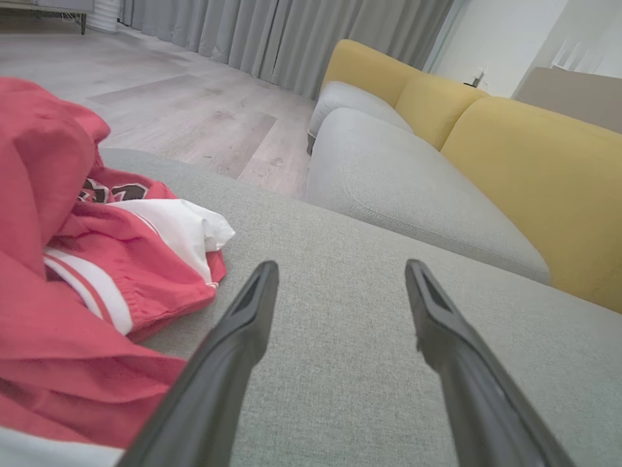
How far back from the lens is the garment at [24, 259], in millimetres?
156mm
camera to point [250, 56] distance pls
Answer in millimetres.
3365mm
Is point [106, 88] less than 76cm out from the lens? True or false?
false
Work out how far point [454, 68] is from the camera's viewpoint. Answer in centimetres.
253.3cm
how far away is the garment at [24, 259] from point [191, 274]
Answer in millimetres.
80mm
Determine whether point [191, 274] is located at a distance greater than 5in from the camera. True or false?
true
